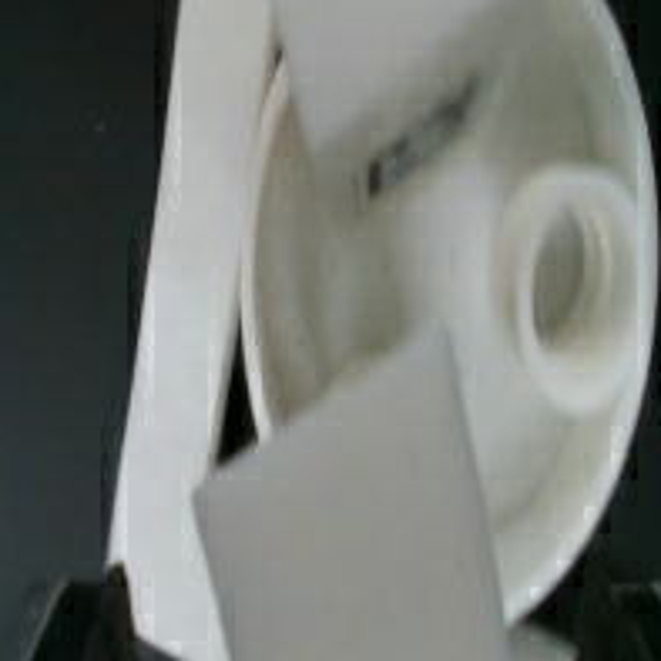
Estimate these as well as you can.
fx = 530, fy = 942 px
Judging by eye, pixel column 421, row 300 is 16 cm from the camera.
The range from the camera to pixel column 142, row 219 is 16 cm.
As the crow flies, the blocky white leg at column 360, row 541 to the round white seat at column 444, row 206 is 9 cm.
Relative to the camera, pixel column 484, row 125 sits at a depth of 15 cm.
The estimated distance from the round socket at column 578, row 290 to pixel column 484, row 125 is 4 cm.
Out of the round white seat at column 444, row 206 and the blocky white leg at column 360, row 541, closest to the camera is the blocky white leg.
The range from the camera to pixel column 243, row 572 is 7 cm.
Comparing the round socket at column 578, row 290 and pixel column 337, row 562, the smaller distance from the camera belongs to pixel column 337, row 562.
